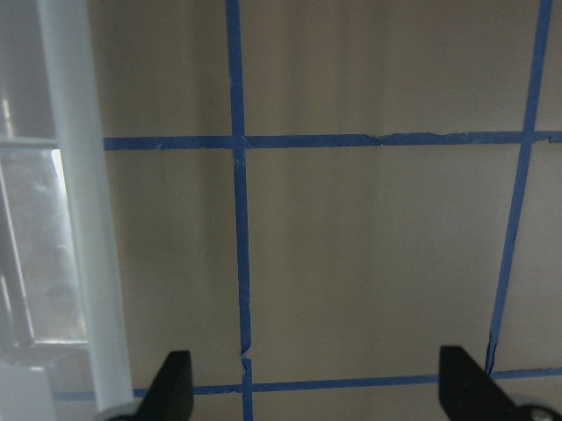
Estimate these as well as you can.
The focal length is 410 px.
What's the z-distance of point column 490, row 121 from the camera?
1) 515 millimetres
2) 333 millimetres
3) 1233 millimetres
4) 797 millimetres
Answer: 2
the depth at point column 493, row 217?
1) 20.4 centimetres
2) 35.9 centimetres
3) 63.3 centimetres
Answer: 2
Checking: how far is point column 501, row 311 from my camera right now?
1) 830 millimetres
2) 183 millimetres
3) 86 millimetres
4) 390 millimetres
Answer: 4
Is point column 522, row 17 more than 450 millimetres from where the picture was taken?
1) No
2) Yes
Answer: 1
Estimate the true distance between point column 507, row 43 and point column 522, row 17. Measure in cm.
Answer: 2.1 centimetres
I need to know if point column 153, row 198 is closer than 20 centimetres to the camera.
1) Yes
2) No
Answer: 2
